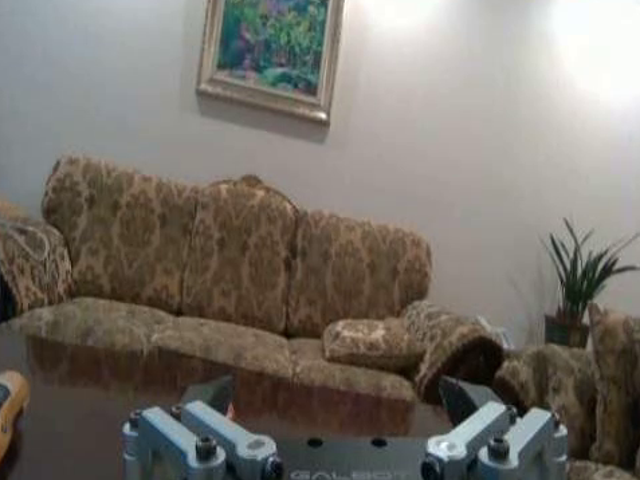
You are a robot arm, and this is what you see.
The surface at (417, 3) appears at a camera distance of 269 cm.
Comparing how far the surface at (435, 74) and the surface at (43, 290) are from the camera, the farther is the surface at (435, 74).
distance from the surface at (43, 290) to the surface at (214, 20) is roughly 144 cm
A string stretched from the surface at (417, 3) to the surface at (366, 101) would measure 56 cm.
